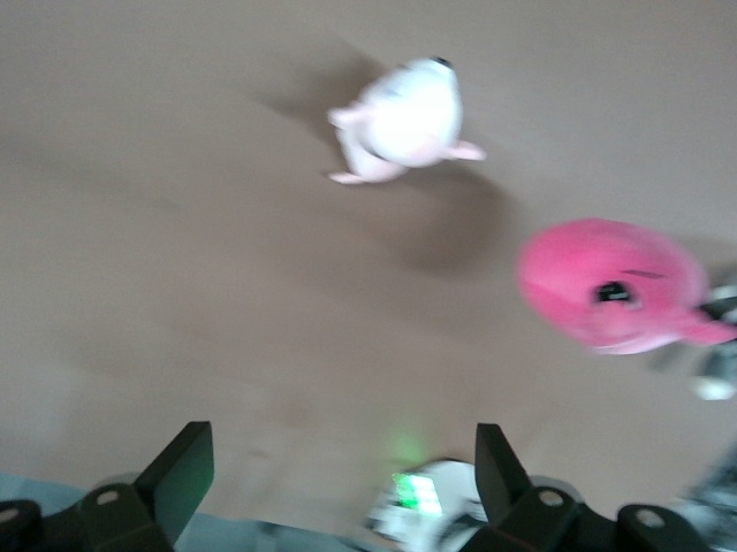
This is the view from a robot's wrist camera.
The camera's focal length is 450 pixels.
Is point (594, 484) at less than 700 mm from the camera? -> No.
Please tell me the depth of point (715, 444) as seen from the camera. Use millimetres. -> 1019 mm.
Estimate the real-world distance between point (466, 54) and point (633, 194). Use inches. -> 14.3 in.
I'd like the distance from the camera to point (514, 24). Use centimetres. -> 57.5 cm.
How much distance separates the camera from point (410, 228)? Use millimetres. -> 656 mm.
